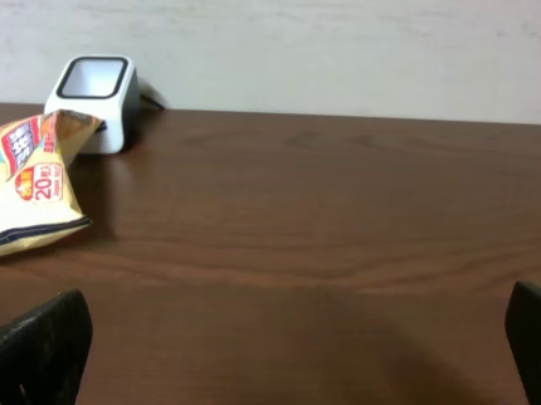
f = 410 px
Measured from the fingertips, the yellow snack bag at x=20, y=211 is twelve inches away.
